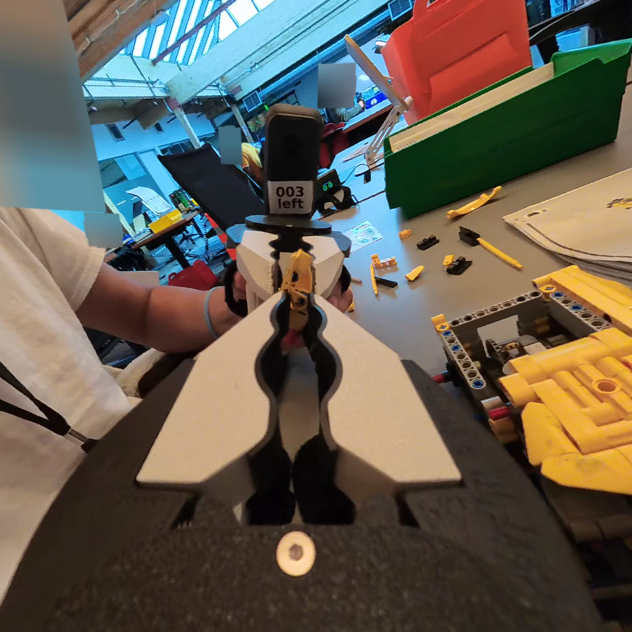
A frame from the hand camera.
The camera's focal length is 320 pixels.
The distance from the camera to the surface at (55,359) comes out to 11.0 inches.
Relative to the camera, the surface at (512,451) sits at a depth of 6.0 inches.
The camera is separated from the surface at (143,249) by 163.2 inches.
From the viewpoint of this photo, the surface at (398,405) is 3.2 inches away.
